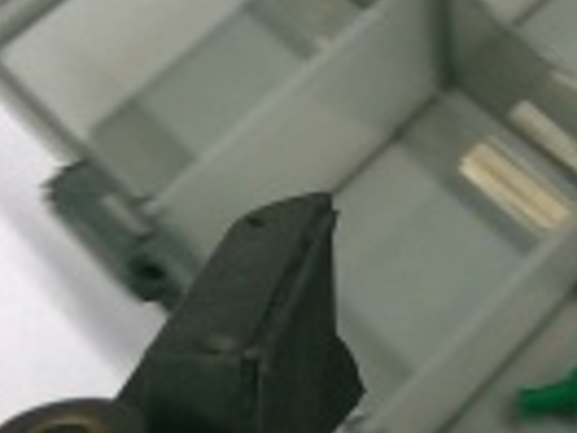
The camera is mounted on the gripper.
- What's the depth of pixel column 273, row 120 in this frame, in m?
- 0.157 m
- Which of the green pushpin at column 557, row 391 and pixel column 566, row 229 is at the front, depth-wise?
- Pixel column 566, row 229
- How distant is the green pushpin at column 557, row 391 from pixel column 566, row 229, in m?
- 0.039 m
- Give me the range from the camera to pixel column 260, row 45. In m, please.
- 0.208 m
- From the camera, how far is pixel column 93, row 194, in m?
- 0.161 m
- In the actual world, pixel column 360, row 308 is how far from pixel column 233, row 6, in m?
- 0.074 m
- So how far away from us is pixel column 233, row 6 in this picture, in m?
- 0.212 m
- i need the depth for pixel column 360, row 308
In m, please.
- 0.182 m
